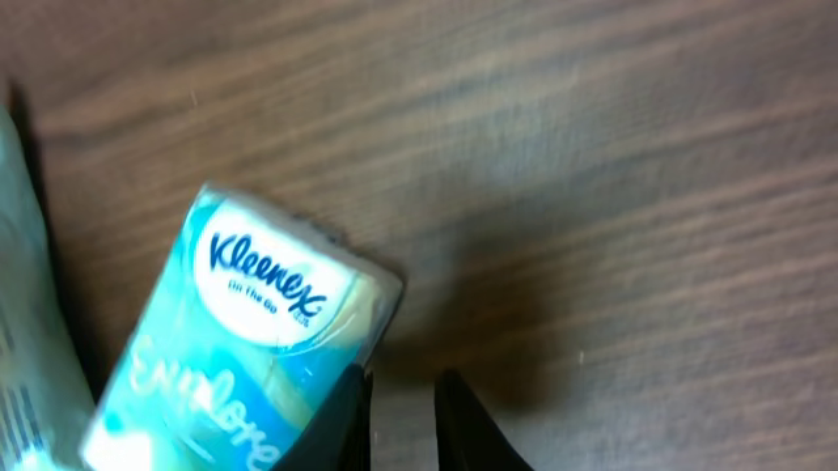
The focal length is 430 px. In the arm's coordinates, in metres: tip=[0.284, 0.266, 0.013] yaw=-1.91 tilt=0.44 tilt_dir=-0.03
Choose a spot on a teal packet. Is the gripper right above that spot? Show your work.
Teal packet: at (271, 306)
Where the gripper would land: (425, 360)
Gap right in the image: about -0.030 m
Gap up in the image: about 0.019 m
Image right, in the arm's axes = (cos(yaw), sin(yaw)) = (cos(-1.91), sin(-1.91)) = (-0.333, -0.943)
Image up, in the arm's axes = (-sin(yaw), cos(yaw)) = (0.943, -0.333)
Move = gap right * image right + gap up * image up = -0.030 * (-0.333, -0.943) + 0.019 * (0.943, -0.333) = (0.028, 0.022) m
New position = tip + move = (0.284, 0.266) + (0.028, 0.022) = (0.312, 0.288) m
Distance to move = sqrt(0.028^2 + 0.022^2) = 0.036 m
Lined up (within 0.02 m)? 0.036 >= 0.02, so no
